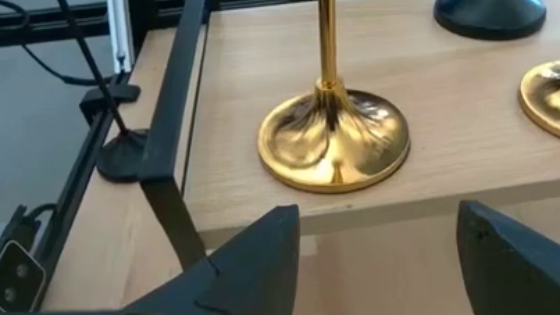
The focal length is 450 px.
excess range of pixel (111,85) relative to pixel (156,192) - 38 centimetres
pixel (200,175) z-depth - 20 centimetres
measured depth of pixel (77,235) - 40 centimetres
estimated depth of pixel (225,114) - 23 centimetres
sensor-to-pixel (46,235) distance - 39 centimetres
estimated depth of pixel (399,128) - 20 centimetres
